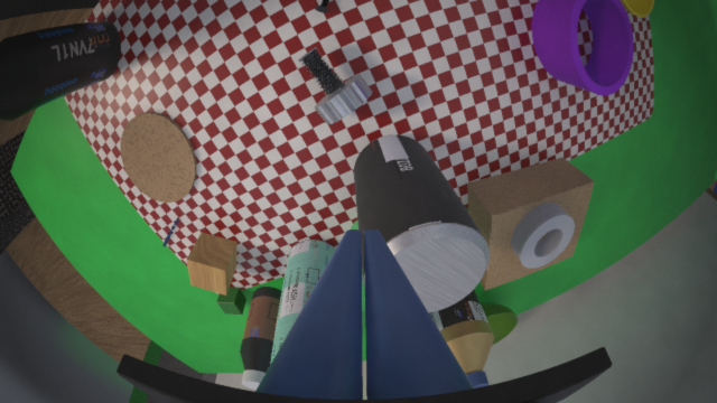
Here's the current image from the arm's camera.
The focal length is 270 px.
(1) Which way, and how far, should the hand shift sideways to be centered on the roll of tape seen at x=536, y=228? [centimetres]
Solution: right by 13.9 centimetres
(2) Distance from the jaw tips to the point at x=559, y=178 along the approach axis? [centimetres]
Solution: 11.2 centimetres
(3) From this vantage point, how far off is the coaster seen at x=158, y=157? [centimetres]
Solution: 19.9 centimetres
